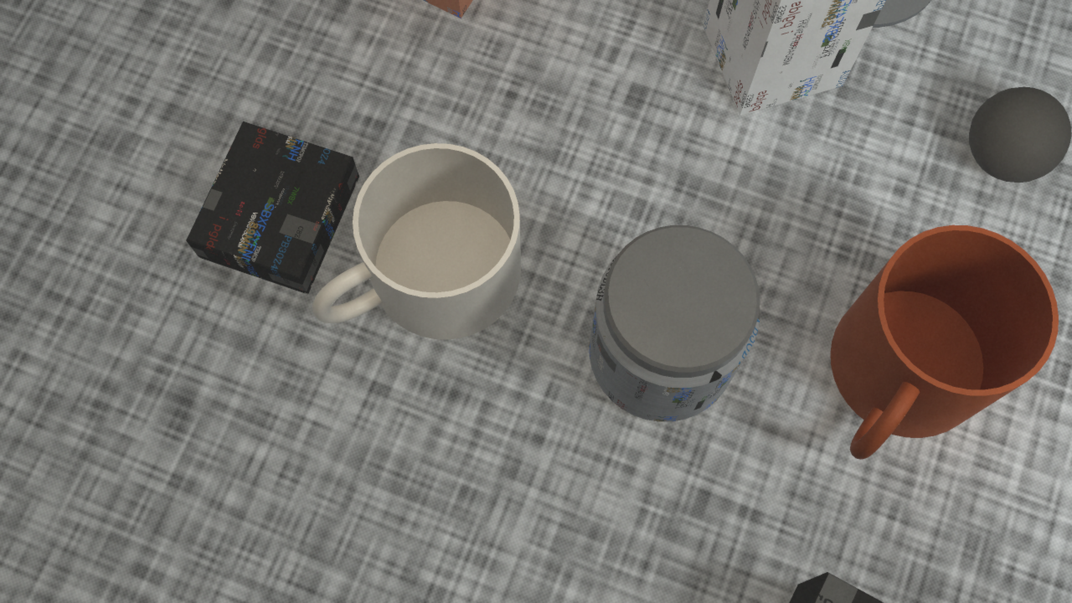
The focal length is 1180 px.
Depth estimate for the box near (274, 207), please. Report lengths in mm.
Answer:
686 mm
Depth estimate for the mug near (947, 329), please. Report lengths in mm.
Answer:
690 mm
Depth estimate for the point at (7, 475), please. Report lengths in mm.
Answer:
665 mm
